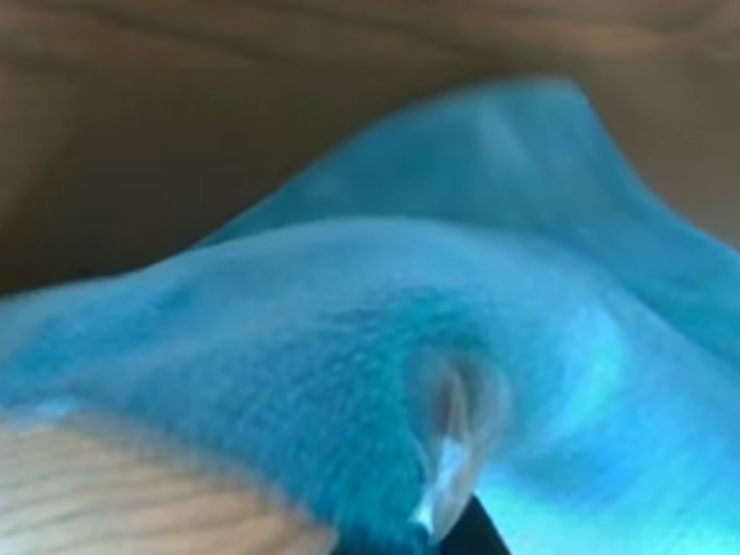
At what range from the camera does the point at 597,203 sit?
1.286 ft

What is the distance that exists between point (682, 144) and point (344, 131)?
0.199 metres

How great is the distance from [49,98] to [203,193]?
61 millimetres

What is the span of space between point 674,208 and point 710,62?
3.22 inches

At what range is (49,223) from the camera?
286mm

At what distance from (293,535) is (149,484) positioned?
0.214ft

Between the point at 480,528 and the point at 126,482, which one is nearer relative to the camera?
the point at 480,528

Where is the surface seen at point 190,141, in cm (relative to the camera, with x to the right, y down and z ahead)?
(-6.5, -5.0, 30.6)

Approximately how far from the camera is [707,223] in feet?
1.454

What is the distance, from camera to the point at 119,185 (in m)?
0.296

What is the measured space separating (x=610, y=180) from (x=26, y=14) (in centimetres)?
26.5

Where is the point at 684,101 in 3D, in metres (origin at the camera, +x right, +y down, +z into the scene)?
(0.166, -0.093, 0.426)

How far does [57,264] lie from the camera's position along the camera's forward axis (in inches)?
11.39

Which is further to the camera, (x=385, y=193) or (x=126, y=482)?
(x=385, y=193)

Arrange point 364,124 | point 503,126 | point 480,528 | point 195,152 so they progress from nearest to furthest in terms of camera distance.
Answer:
point 480,528, point 195,152, point 364,124, point 503,126

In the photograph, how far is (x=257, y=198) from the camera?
32.0 cm

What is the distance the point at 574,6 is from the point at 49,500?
30.6 centimetres

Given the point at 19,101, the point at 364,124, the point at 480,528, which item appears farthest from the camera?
the point at 364,124

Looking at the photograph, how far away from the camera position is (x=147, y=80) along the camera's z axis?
11.66 inches

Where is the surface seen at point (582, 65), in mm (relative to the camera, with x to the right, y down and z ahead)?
(102, -102, 391)

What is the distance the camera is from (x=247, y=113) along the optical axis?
1.033 feet

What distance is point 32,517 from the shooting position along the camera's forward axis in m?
0.295

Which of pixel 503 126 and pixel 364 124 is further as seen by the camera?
pixel 503 126
